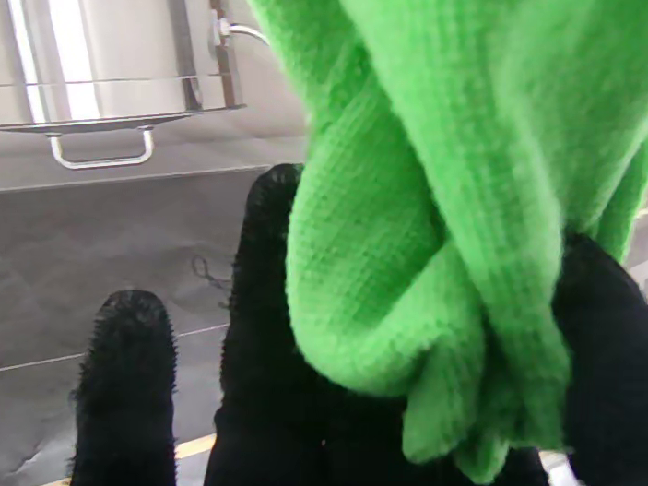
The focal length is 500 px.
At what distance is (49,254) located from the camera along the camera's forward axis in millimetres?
518

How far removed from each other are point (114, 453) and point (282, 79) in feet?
1.611

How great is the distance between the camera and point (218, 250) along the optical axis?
1.842 ft

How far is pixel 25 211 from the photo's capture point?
50.6cm

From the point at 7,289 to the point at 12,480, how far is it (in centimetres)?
20.6

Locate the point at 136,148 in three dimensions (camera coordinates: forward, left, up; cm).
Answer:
(52.0, 18.2, 9.3)

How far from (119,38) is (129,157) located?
109mm

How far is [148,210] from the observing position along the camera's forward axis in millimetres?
534

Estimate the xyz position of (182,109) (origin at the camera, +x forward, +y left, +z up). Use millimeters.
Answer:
(522, 138, 132)

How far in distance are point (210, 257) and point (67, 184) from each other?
15.1 cm

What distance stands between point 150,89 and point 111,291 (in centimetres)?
20.7

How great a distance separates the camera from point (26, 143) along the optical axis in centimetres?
49.6

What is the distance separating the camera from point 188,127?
528 millimetres

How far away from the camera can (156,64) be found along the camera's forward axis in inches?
20.05

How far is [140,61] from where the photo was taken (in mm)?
505

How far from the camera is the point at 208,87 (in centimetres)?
52.5

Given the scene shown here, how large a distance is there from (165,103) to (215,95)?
1.91 inches

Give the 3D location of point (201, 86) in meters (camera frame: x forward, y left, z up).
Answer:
(0.523, 0.120, 0.156)
